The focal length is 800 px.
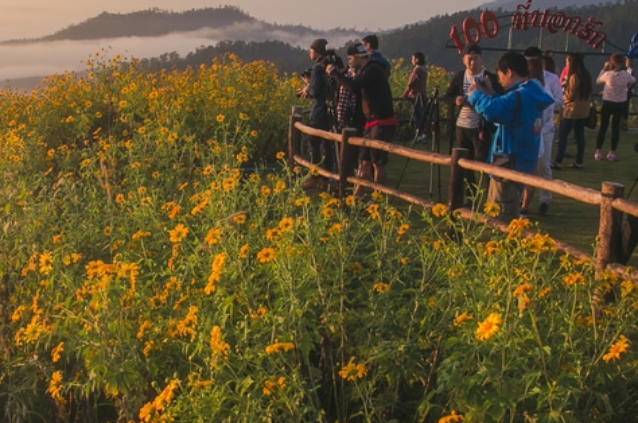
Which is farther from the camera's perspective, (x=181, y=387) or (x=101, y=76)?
(x=101, y=76)

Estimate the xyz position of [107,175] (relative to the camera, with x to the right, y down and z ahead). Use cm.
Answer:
(-164, -28, 601)

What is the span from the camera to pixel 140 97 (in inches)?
477

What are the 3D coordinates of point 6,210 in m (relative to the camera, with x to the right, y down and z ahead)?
(-1.91, -0.01, 4.64)

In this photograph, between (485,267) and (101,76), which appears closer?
(485,267)

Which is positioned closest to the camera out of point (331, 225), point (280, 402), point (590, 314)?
point (280, 402)

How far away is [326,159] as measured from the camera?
11.6 metres

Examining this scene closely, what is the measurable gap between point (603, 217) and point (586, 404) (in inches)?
83.8

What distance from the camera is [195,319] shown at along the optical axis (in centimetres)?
312

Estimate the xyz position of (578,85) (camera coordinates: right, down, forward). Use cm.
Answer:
(360, -178, 1212)

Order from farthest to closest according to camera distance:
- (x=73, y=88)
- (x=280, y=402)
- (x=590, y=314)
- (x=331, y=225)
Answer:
(x=73, y=88)
(x=331, y=225)
(x=590, y=314)
(x=280, y=402)

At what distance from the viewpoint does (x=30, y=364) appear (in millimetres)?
3448

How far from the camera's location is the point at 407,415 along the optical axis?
3753mm

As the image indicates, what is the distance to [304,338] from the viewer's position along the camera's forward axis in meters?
3.06

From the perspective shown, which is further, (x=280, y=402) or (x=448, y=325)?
(x=448, y=325)

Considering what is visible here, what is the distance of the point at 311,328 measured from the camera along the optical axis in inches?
137

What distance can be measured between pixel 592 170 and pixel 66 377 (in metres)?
10.8

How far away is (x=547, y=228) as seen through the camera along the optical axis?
8.67 meters

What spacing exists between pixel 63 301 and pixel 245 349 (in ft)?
3.77

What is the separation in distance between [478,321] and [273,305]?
0.81 m

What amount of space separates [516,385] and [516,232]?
117cm

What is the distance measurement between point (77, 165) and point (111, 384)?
314 inches

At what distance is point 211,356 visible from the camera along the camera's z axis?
9.46ft
